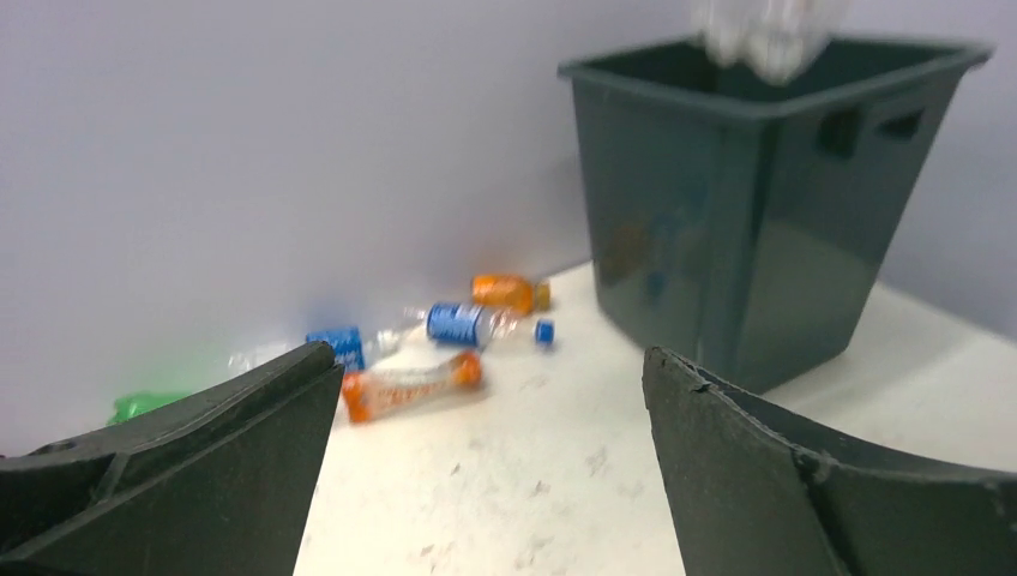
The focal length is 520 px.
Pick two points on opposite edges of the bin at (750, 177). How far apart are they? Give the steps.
Physical span ≈ 35.4 cm
Opposite edges: (775, 86), (780, 381)
Span in the image = √((780 − 775)² + (381 − 86)²) = 295 px
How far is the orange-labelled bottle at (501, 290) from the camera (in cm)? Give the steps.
Physical span ≈ 11.7 cm
Opposite edges: (473, 284), (550, 302)
Span in the image = √((550 − 473)² + (302 − 284)²) = 79 px
Distance = focal length × physical span ÷ span in the image = 520 × 11.7 ÷ 79 = 77.0 cm
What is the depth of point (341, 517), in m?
0.53
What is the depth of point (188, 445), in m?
0.08
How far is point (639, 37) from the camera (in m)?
0.73
